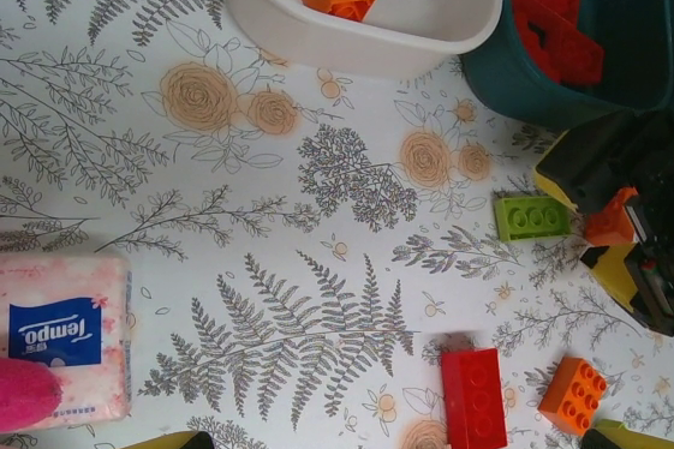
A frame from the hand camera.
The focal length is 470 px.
Input: In this image, is the green brick located at 526,216 narrower than 0.055 metres? True or false?
Output: True
Input: Between the green brick located at 526,216 and the red lego located at 471,372, which is further from where the shot was taken? Tell me briefly.
Output: Looks like the green brick.
Input: the orange lego located at 578,387 how wide
Tell me briefly.
Output: I'd put it at 0.037 metres.
Input: What's the distance to the orange brick located at 609,228 from the camera position? Tell me briefly.
Output: That's 0.365 metres.
